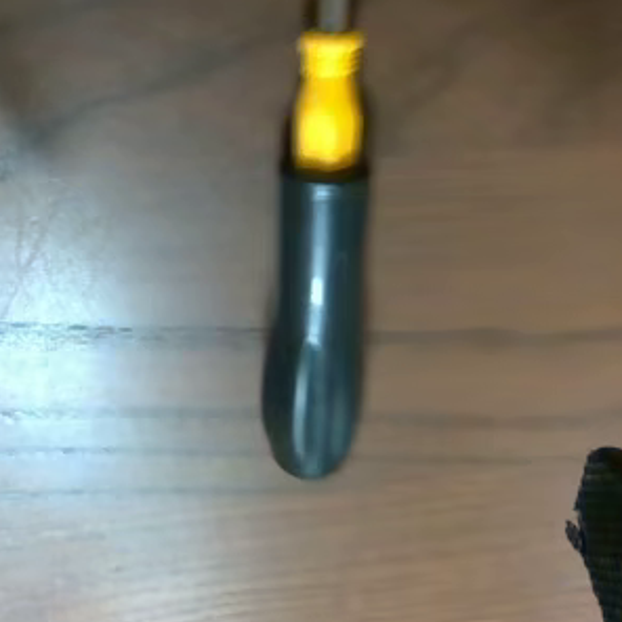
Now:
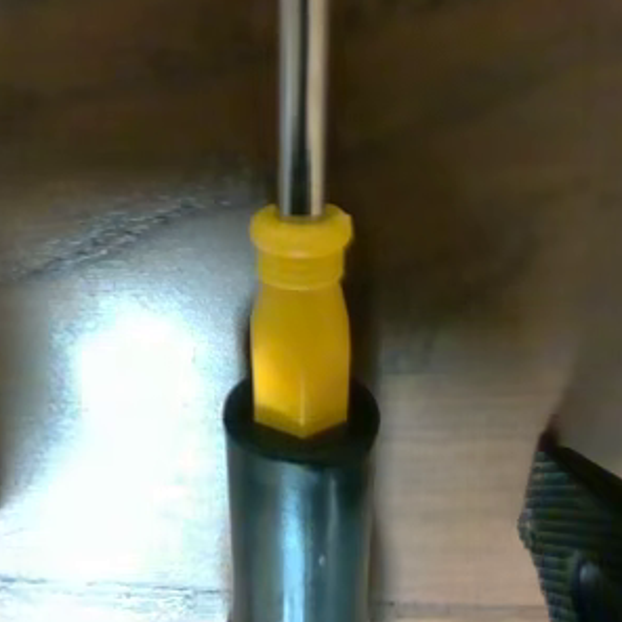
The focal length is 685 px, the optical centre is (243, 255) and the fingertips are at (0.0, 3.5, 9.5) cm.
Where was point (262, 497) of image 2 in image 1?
[300, 210]
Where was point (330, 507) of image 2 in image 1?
[348, 214]
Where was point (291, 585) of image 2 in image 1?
[318, 270]
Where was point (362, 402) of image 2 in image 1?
[361, 156]
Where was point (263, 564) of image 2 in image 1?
[298, 255]
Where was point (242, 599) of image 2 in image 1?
[281, 281]
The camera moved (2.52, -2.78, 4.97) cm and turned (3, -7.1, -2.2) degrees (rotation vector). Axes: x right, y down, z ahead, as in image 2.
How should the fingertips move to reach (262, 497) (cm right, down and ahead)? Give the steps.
Match in image 1: (300, 210)
Lens distortion: small
Without the rotation = (300, 210) rotated by (-3, 7.1, 2.2) degrees = (388, 249)
Parallax in y = 249 - 497 = -248 px
Pixels from centre = 249 - 255 = -6 px
Depth = (focal length · move down - pixels from centre · move ahead) / parallax = (685 · (-2.78) - (-6) · 4.97) / (-248) = (-1904.3 - (-29.82)) / (-248) = -1874.48 / (-248) = 7.6 cm
Right of the camera = (x - centre x) · depth / focal length = (262 - 243) · 7.6 / 685 = 0.2 cm
Down from the camera = (y - centre y) · depth / focal length = (497 - 255) · 7.6 / 685 = 2.7 cm
From the fingertips = (right, down, depth) - fingertips = (0.2, 2.7, 7.6) - (0.0, 3.5, 9.5) = (0.2, -0.8, -1.9) cm
Between the fingers? maybe
